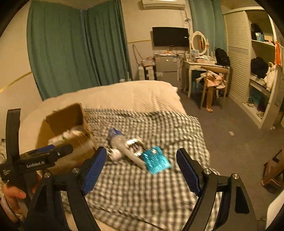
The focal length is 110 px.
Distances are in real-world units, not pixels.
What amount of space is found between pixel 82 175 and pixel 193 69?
6.946ft

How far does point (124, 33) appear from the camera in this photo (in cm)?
173.9

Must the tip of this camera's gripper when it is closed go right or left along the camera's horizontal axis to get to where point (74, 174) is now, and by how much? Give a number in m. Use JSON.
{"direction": "left", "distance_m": 0.056}

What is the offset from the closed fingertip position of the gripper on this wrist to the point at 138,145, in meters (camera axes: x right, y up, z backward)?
(-0.015, -0.063, -0.276)

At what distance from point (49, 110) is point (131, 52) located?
6.455 feet

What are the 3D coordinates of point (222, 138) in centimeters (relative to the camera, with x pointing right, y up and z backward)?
(102.2, -24.8, -110.4)

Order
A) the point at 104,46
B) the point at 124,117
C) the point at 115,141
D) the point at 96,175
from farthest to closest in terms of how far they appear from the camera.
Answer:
the point at 104,46 > the point at 124,117 > the point at 115,141 > the point at 96,175

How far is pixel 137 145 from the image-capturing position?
1.324 feet

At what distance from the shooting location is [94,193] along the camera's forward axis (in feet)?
0.863

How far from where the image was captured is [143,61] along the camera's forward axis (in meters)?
1.873

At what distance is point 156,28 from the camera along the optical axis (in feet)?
5.263

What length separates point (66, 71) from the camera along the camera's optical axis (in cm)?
138.4

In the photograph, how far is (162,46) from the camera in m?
1.856

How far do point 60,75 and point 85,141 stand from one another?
5.368 ft

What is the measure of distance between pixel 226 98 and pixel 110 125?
2.445m

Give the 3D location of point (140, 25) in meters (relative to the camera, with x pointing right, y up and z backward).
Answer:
(-0.030, 1.905, -1.635)

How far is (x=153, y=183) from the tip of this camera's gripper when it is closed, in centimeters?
20.9

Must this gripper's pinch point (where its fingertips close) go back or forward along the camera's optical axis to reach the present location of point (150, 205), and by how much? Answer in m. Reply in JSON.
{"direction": "forward", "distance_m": 0.089}

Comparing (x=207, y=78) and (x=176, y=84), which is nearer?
(x=207, y=78)

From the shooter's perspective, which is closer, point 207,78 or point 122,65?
point 207,78

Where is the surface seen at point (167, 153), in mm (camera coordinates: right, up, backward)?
(89, -119, -365)

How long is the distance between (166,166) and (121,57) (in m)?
2.408

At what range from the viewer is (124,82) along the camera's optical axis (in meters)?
0.819

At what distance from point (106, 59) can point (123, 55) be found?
1.338 ft

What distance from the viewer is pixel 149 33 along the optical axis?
67.63 inches

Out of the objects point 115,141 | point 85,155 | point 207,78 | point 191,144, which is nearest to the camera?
point 85,155

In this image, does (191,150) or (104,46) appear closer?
(191,150)
